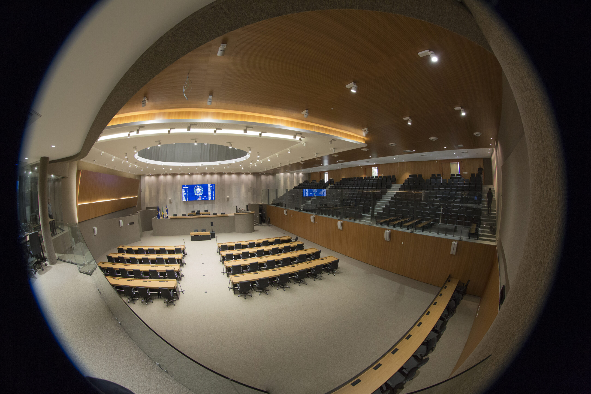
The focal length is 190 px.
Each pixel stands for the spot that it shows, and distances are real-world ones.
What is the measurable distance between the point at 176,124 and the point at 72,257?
3591 mm

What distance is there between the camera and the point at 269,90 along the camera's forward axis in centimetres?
418

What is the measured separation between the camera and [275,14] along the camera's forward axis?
1.76 metres

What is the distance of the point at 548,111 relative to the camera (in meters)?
1.00

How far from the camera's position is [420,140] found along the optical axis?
25.6ft

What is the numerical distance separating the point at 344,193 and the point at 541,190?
30.5ft

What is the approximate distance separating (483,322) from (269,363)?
3.91 m

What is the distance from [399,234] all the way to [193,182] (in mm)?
19651

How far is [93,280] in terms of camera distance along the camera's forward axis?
376 cm

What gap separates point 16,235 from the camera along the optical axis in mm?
1137

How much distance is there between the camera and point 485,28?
1.27 metres

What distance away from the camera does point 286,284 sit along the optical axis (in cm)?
718

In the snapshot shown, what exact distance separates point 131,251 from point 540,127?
13979 mm

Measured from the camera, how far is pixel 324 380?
3295 millimetres

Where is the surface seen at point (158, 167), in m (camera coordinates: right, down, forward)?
(-10.77, -2.28, 15.16)

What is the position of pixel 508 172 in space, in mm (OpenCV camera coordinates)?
(4694, -543, 4246)

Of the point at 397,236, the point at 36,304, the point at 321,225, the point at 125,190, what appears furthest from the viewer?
the point at 125,190

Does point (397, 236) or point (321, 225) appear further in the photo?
point (321, 225)

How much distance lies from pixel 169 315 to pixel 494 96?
30.4 ft

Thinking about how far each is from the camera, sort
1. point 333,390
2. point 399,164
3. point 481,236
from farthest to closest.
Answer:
point 399,164
point 481,236
point 333,390

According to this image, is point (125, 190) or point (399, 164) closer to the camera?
point (125, 190)

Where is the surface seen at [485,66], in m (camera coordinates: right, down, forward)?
(3.04, -2.08, 3.09)

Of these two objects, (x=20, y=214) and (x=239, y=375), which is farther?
(x=239, y=375)
